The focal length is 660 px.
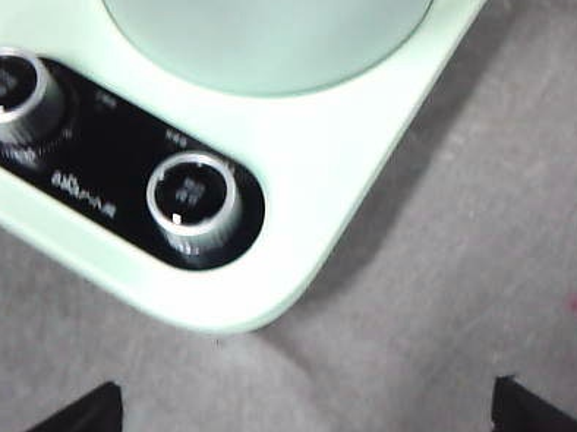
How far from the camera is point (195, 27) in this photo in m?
0.25

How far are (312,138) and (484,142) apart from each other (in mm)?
106

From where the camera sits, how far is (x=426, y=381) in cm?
29.0

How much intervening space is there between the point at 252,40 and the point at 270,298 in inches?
3.76

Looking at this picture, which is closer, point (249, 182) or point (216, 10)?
point (216, 10)

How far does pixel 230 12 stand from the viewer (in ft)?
0.77

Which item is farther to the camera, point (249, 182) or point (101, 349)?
point (101, 349)

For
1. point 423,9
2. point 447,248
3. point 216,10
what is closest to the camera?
point 216,10

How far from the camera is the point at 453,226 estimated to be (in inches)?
12.40

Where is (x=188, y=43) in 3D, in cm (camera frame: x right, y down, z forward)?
(-3.8, -6.6, 25.7)

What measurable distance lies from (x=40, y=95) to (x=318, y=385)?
16.5 cm

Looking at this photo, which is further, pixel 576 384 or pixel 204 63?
pixel 576 384

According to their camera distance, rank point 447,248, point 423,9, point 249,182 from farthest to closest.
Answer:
point 447,248 → point 423,9 → point 249,182

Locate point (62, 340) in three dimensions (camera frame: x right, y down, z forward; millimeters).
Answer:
(-102, 56, 299)

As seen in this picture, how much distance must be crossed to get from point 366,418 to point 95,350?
12.5 centimetres

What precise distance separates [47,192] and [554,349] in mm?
227

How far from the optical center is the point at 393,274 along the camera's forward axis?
0.31m

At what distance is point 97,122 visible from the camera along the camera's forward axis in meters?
0.27

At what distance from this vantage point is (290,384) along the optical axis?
290 mm

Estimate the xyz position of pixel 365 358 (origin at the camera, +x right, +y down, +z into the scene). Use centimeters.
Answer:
(3.5, 6.4, 29.4)

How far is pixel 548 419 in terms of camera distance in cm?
10.0

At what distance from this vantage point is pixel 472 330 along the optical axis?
0.975 ft

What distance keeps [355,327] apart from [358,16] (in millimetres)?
135
